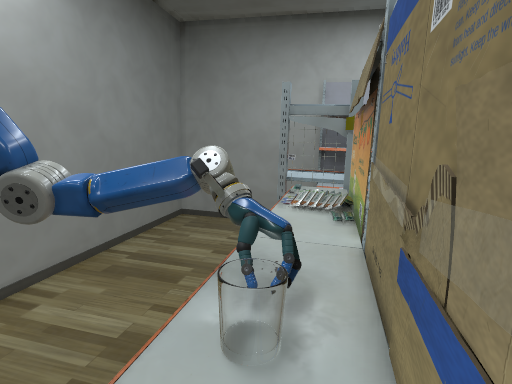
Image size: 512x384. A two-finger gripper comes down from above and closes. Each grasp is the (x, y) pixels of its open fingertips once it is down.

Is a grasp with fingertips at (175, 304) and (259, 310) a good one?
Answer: No

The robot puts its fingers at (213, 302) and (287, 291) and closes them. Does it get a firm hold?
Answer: Yes

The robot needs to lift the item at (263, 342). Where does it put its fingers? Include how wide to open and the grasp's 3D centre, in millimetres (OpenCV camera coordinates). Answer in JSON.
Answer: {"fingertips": [[212, 295], [291, 297]], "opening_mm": 90, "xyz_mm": [-4, 120, 350]}

